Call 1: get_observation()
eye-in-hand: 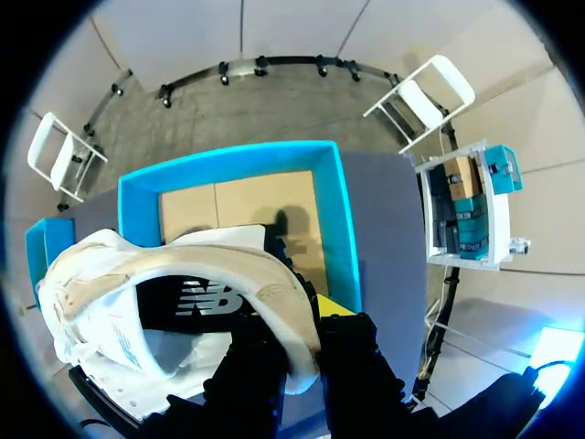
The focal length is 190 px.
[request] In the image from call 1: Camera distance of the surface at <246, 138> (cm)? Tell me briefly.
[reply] It's roughly 114.6 cm from the lens.
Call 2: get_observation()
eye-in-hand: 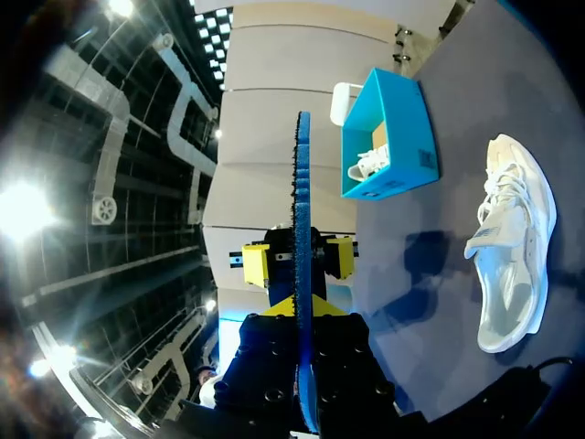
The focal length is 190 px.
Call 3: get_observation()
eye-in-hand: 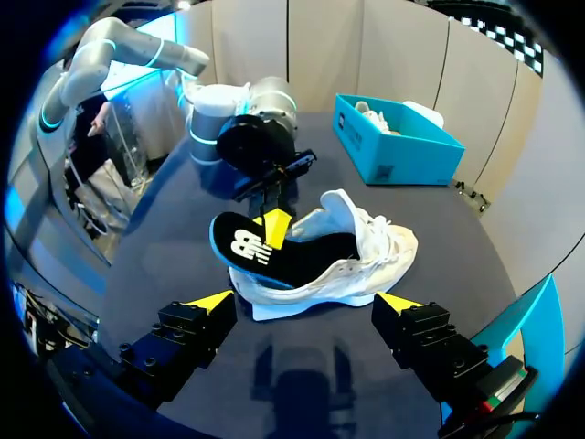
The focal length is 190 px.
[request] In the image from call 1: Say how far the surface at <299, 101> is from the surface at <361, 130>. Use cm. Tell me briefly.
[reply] Roughly 53.2 cm.
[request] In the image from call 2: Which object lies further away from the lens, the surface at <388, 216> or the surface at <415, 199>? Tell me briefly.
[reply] I think the surface at <388, 216>.
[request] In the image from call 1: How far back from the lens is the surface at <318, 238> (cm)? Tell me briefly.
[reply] The depth is 41.0 cm.
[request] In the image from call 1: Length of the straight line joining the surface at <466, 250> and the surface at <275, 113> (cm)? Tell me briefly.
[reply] Around 165.8 cm.
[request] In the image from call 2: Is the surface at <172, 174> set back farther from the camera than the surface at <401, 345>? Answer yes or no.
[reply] yes
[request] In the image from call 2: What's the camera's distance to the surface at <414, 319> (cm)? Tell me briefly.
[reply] Around 40.0 cm.
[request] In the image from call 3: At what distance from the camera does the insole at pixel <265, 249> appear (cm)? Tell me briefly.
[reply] 19.4 cm or so.
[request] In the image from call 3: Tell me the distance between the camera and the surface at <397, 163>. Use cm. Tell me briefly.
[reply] Around 39.9 cm.
